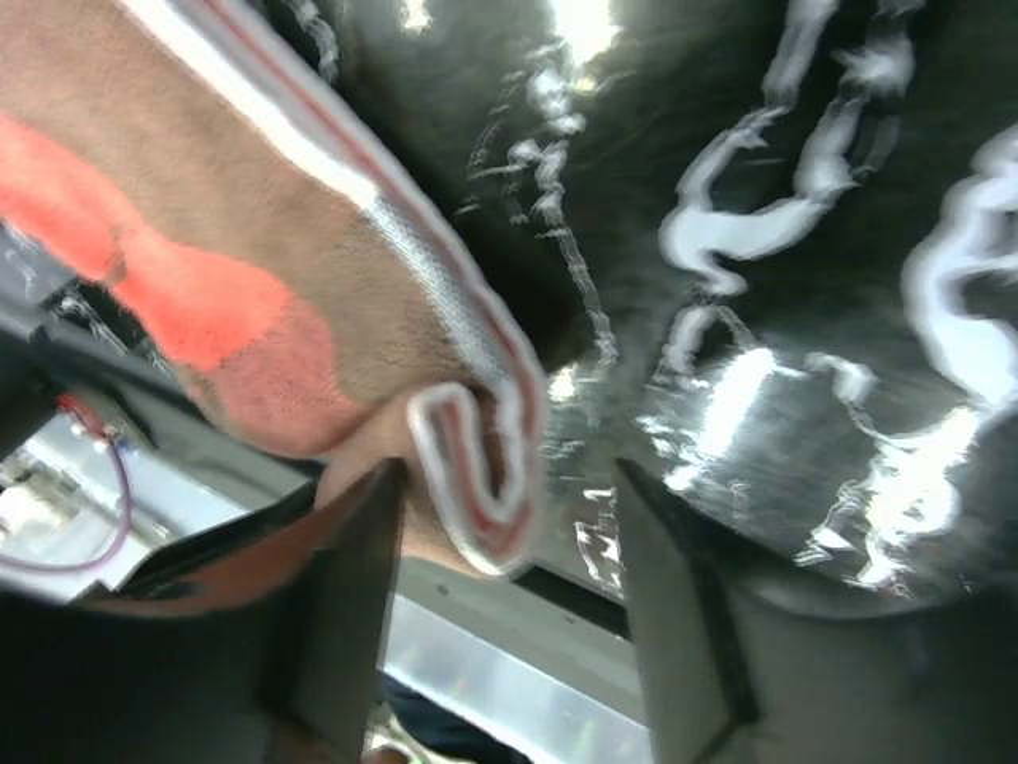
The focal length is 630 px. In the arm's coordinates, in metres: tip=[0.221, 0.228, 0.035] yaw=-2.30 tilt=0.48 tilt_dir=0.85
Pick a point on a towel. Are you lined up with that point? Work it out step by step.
Towel: pixel (182, 163)
Spot straight below the gripper: (512, 462)
Offset right in the picture ~ -0.084 m
Offset up in the picture ~ 0.055 m
Picture right, in the arm's axes = (cos(yaw), sin(yaw)) = (cos(-2.30), sin(-2.30)) = (-0.666, -0.746)
Picture up, in the arm's axes = (-sin(yaw), cos(yaw)) = (0.746, -0.666)
Move = offset right * picture right + offset up * picture up = -0.084 * (-0.666, -0.746) + 0.055 * (0.746, -0.666) = (0.097, 0.026) m
New position = tip + move = (0.221, 0.228) + (0.097, 0.026) = (0.318, 0.254) m
Distance to move = sqrt(0.097**2 + 0.026**2) = 0.100 m
Lined up (within 0.02 m)? 0.100 >= 0.02, so no
